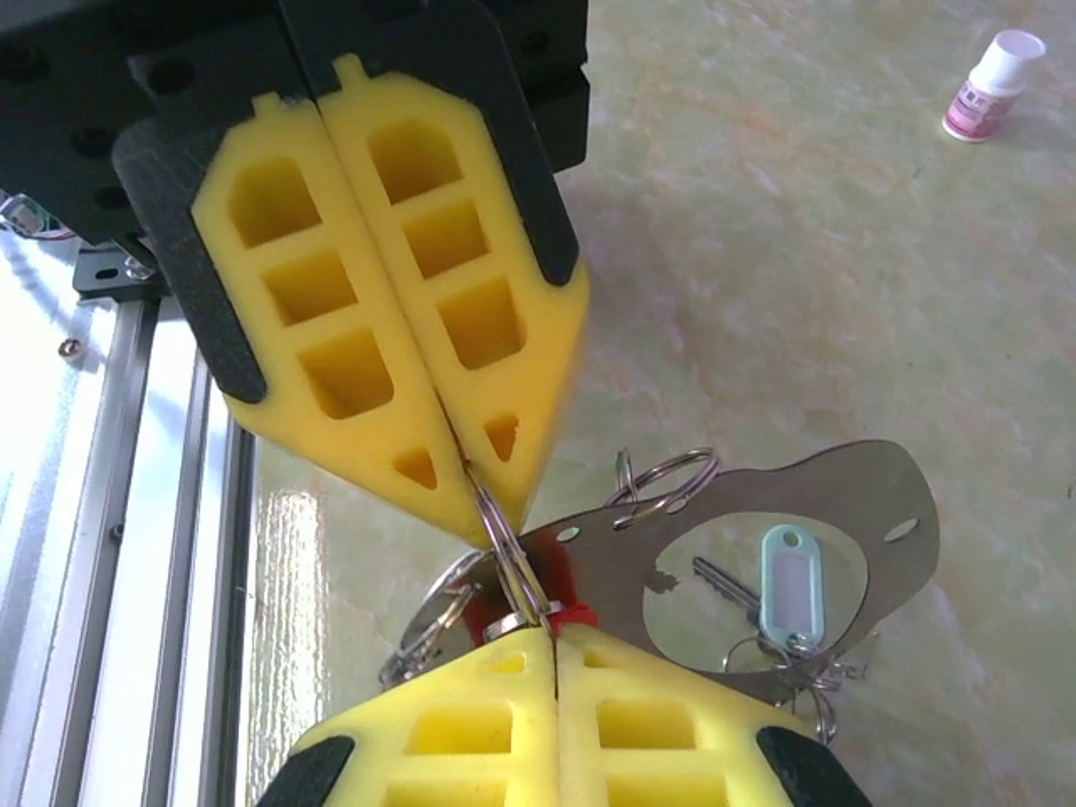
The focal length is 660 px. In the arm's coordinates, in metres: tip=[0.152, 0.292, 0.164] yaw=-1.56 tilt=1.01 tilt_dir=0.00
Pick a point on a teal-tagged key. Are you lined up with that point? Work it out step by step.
Teal-tagged key: at (785, 580)
Going straight down, the gripper lands at: (548, 756)
Gap right in the picture ≈ 0.092 m
Gap up in the picture ≈ 0.058 m
Picture right, in the arm's axes = (cos(yaw), sin(yaw)) = (cos(-1.56), sin(-1.56)) = (0.011, -1.000)
Picture up, in the arm's axes = (-sin(yaw), cos(yaw)) = (1.000, 0.011)
Move = gap right * picture right + gap up * picture up = 0.092 * (0.011, -1.000) + 0.058 * (1.000, 0.011) = (0.059, -0.091) m
Goal = tip + move = (0.152, 0.292) + (0.059, -0.091) = (0.211, 0.201) m
Distance to move = sqrt(0.059^2 + (-0.091)^2) = 0.108 m
Lined up (within 0.02 m)? 0.108 >= 0.02, so no
